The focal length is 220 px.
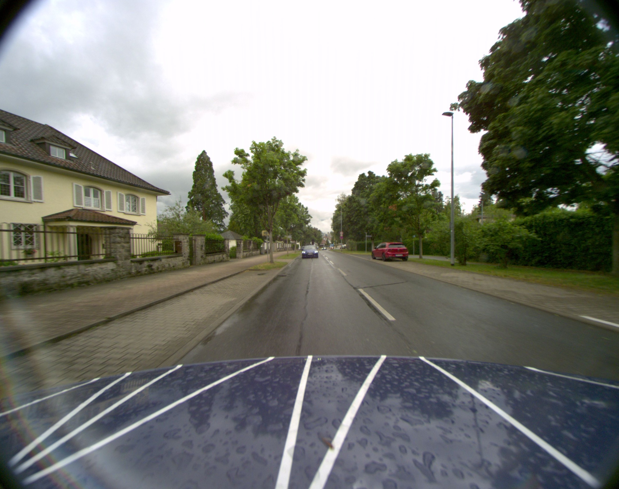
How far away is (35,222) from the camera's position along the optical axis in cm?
1254

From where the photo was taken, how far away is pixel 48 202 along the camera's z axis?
13047 mm

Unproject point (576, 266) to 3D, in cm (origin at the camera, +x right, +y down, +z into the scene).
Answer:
(1362, 101, 1113)

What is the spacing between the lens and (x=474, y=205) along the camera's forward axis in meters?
27.5

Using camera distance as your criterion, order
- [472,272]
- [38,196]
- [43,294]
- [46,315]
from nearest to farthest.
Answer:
[46,315] < [43,294] < [472,272] < [38,196]

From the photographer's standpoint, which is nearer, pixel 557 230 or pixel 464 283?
pixel 464 283

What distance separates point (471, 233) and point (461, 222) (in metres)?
0.94

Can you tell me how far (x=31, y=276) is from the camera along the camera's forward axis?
5.66 m

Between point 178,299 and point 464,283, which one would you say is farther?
point 464,283

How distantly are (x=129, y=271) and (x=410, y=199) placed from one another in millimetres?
18059

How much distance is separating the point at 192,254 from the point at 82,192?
8618mm

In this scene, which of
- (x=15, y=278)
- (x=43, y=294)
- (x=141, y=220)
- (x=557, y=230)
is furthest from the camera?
(x=141, y=220)

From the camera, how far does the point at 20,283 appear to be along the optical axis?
549 centimetres

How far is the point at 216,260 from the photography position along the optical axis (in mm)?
16596

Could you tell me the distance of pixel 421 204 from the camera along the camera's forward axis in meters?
17.7

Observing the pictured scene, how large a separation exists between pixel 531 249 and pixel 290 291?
15.0 metres

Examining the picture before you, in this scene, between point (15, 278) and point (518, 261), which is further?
point (518, 261)

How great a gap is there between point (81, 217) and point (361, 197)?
2913 centimetres

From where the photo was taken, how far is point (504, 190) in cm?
740

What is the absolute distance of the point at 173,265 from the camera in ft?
37.7

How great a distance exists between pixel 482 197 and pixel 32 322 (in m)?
77.7

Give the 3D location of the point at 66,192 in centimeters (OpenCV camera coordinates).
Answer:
(-1555, -347, 1387)

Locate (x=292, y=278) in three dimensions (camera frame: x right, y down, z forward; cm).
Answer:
(-92, 155, 1077)
